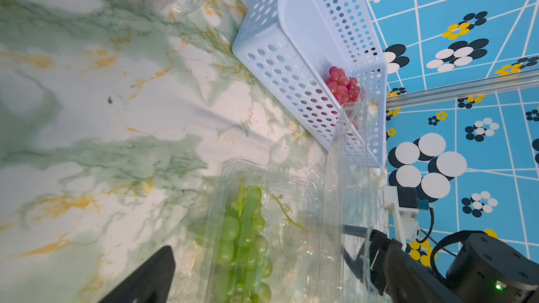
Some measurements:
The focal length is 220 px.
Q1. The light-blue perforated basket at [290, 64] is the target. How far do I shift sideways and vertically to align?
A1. Right 17 mm and up 48 mm

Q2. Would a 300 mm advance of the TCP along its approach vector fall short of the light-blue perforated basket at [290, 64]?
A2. No

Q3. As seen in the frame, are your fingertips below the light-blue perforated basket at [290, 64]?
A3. Yes

